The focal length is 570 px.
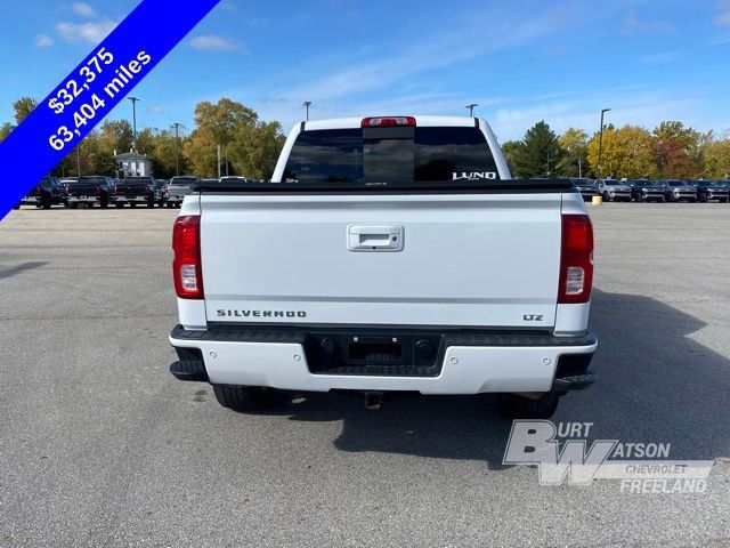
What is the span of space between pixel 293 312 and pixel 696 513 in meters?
2.43

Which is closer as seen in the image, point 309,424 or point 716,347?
point 309,424

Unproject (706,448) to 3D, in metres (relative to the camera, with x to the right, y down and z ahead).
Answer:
(2.25, 1.15, 3.74)

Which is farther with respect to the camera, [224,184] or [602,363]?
[602,363]

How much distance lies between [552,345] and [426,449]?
48.7 inches

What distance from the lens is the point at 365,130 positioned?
5.27 m

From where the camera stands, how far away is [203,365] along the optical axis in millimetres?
3244

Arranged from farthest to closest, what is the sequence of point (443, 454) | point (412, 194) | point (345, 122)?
point (345, 122), point (443, 454), point (412, 194)

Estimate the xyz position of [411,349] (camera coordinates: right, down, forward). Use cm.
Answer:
(26, 42, 315)

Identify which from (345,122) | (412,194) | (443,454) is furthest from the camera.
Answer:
(345,122)

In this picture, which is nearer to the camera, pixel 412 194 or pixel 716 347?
pixel 412 194

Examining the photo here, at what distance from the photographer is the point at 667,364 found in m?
5.45

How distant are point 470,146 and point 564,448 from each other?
2.95m

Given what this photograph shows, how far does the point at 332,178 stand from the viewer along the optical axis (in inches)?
217

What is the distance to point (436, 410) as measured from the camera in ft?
14.4

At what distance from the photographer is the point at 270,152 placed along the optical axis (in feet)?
262

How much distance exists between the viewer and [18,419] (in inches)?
166

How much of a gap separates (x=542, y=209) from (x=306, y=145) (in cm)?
310

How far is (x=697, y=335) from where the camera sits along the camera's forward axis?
6.50 meters

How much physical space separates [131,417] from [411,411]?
6.93ft

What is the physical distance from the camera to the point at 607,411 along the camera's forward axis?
4.34m

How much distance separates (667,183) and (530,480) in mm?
50646

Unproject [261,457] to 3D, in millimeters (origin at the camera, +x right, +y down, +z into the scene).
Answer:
(-665, 1179, 3646)
